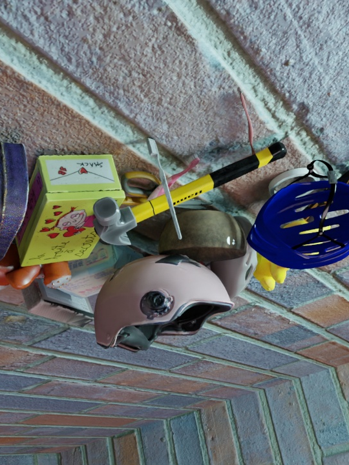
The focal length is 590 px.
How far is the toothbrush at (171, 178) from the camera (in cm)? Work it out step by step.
Opposite edges: (148, 200), (199, 159)
Actual span across the line of sight: about 10.6 cm
Apparent span = sqrt((199 - 148)^2 + (200 - 159)^2) = 65 px
Depth = focal length * actual span / apparent span = 590 * 10.6 / 65 = 96.2 cm
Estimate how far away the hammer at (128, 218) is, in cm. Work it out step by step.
Opposite edges: (94, 216), (286, 153)
Actual span across the line of sight: about 31.2 cm
Apparent span = sqrt((286 - 94)^2 + (216 - 153)^2) = 202 px
Depth = focal length * actual span / apparent span = 590 * 31.2 / 202 = 91.1 cm
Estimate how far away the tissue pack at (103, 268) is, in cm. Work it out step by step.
Opposite edges: (68, 293), (126, 246)
Actual span across the line of sight: about 14.8 cm
Apparent span = sqrt((126 - 68)^2 + (293 - 246)^2) = 75 px
Depth = focal length * actual span / apparent span = 590 * 14.8 / 75 = 116.4 cm
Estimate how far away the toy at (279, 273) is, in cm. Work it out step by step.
Opposite edges: (296, 220), (268, 291)
Actual span across the line of sight: about 16.2 cm
Apparent span = sqrt((296 - 268)^2 + (291 - 220)^2) = 76 px
Depth = focal length * actual span / apparent span = 590 * 16.2 / 76 = 125.8 cm
